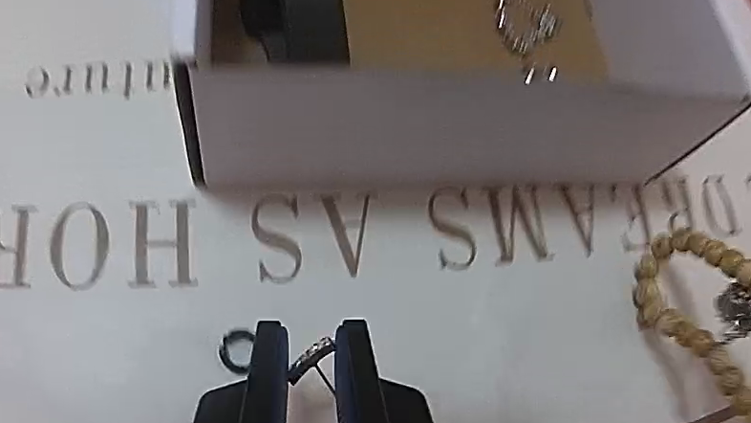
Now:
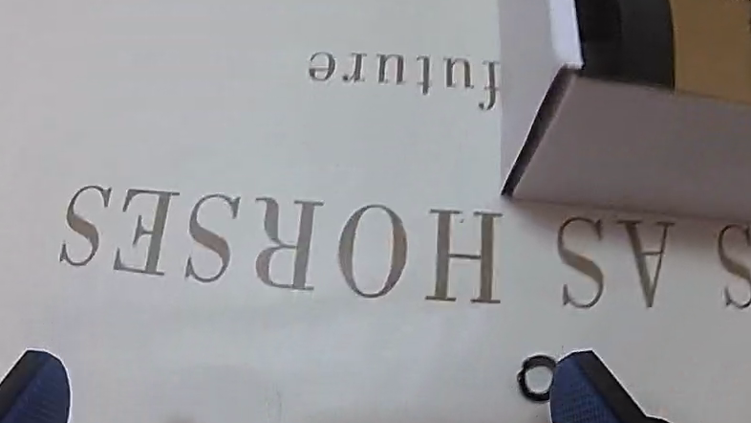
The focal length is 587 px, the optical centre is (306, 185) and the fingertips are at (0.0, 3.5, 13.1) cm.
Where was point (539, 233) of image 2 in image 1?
[233, 216]
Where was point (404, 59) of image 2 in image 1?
[109, 67]
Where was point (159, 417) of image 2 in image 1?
out of view
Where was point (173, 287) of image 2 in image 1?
out of view
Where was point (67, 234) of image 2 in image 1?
out of view
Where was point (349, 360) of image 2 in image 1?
[64, 348]
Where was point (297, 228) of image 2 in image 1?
[15, 232]
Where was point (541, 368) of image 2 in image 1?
[242, 341]
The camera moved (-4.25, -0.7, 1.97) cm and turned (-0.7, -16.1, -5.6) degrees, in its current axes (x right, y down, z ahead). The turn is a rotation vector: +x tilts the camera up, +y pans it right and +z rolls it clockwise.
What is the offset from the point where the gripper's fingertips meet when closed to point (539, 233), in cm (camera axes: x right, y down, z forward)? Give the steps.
In image 1: (233, 216)
Lens distortion: too large to triangulate
Estimated depth ~ 17.0 cm
Right of the camera ~ 7.2 cm
Down from the camera ~ 1.5 cm
Offset = (right, down, depth) - fingertips = (7.2, 1.5, 17.0) - (0.0, 3.5, 13.1) = (7.2, -2.0, 3.9) cm
Between the fingers? no
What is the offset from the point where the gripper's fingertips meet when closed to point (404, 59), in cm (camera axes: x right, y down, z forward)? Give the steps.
In image 1: (109, 67)
Lens distortion: too large to triangulate
Estimated depth ~ 19.9 cm
Right of the camera = (x - centre x) * depth / focal length = (404 - 306) * 19.9 / 587 = 3.3 cm
Down from the camera = (y - centre y) * depth / focal length = (59 - 185) * 19.9 / 587 = -4.3 cm
Offset = (right, down, depth) - fingertips = (3.3, -4.3, 19.9) - (0.0, 3.5, 13.1) = (3.3, -7.8, 6.8) cm
Between the fingers? no
